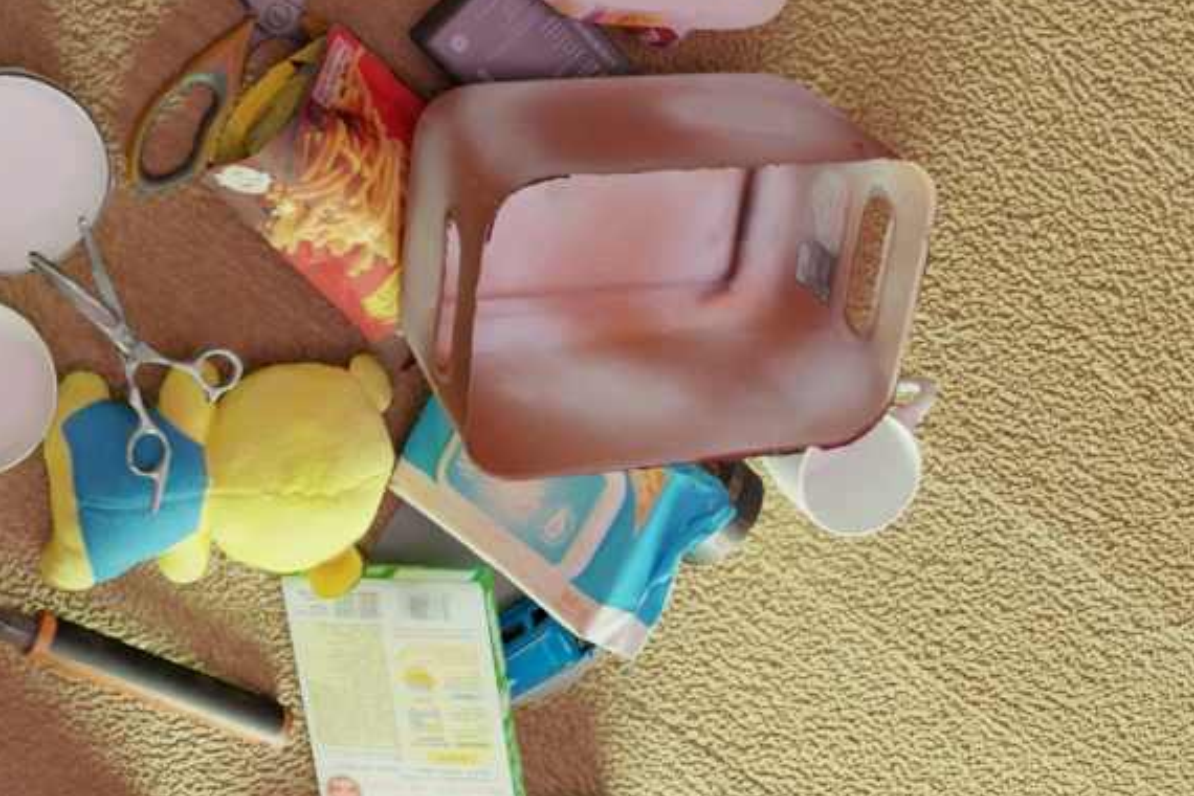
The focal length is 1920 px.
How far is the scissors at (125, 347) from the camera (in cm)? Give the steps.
Edges: (34, 250), (157, 510)
True size across the line of sight ≈ 16.0 cm
Apparent size = √((157 - 34)² + (510 - 250)²) = 288 px
Distance = focal length · true size / apparent size = 1920 · 16.0 / 288 = 106.7 cm
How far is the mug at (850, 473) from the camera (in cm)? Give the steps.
Edges: (768, 482), (936, 387)
True size across the line of sight ≈ 12.1 cm
Apparent size = √((936 - 768)² + (482 - 387)²) = 193 px
Distance = focal length · true size / apparent size = 1920 · 12.1 / 193 = 120.4 cm
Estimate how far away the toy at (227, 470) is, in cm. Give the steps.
Edges: (46, 475), (395, 459)
True size across the line of sight ≈ 20.7 cm
Apparent size = √((395 - 46)² + (475 - 459)²) = 349 px
Distance = focal length · true size / apparent size = 1920 · 20.7 / 349 = 113.9 cm
